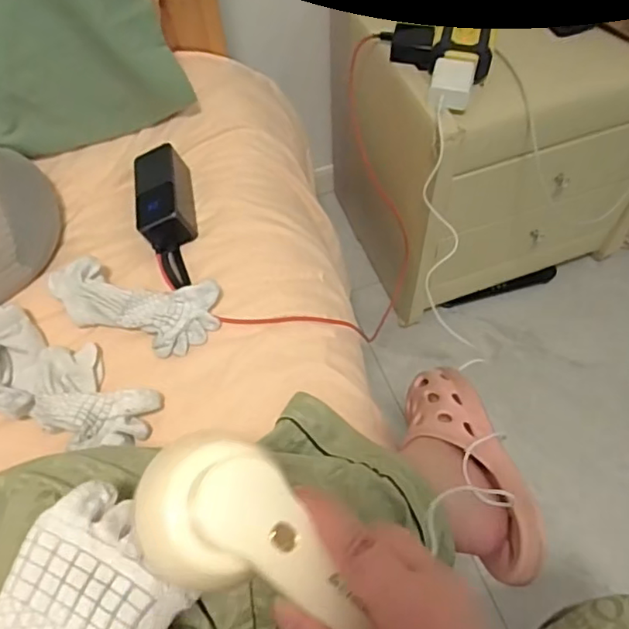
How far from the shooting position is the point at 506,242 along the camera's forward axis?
1.026m

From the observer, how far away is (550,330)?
1151mm

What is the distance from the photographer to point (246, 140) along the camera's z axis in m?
0.762

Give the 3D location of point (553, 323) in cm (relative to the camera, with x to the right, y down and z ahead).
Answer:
(48.4, 1.8, 116.3)

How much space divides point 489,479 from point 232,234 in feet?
1.267

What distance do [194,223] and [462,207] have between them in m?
0.411

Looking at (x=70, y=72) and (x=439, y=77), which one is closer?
(x=70, y=72)

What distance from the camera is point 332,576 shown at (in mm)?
256

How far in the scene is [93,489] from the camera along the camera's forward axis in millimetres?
319

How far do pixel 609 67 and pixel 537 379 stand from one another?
553mm

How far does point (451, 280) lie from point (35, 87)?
2.390ft

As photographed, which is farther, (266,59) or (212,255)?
(266,59)

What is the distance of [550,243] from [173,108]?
0.715m

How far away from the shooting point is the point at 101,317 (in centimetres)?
60.4

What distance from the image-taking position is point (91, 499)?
0.314m

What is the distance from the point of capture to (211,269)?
25.68 inches

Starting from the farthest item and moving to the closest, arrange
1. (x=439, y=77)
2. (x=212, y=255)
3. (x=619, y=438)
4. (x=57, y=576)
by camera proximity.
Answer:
(x=619, y=438) > (x=439, y=77) > (x=212, y=255) > (x=57, y=576)

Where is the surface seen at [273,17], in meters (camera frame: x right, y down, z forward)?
(-0.071, -0.509, 0.984)

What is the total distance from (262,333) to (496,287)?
2.312ft

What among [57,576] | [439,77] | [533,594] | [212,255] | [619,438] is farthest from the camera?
[619,438]

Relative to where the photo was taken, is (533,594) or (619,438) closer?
(533,594)

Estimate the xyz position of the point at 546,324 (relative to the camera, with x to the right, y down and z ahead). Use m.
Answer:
(0.467, 0.019, 1.156)

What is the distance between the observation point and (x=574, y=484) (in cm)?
96.3
